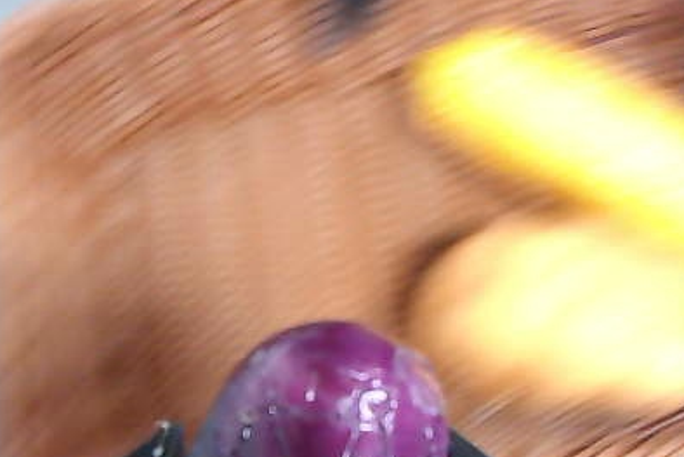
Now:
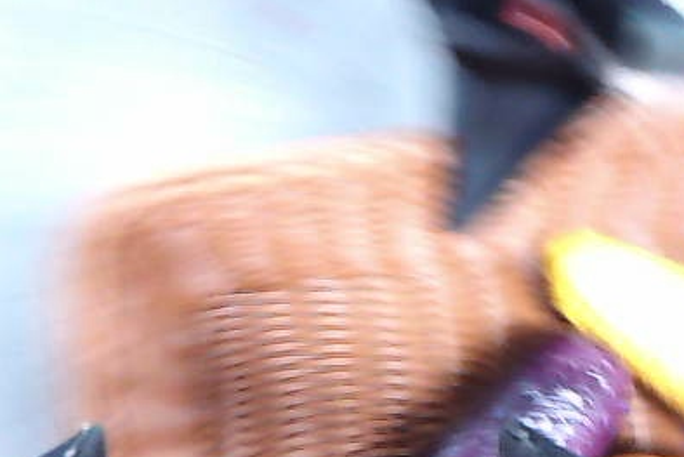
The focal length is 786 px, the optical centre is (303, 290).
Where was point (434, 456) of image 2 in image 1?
moved
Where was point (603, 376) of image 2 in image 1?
moved
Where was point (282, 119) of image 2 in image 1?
hidden
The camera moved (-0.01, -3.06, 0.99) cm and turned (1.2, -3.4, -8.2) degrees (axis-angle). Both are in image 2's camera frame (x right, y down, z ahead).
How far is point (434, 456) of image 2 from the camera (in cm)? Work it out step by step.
Same point in image 1: it moved, so can't triangulate
Depth by eye ≈ 25.3 cm
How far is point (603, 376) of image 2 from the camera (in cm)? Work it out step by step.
Same point in image 1: it moved, so can't triangulate
Depth by eye ≈ 27.3 cm
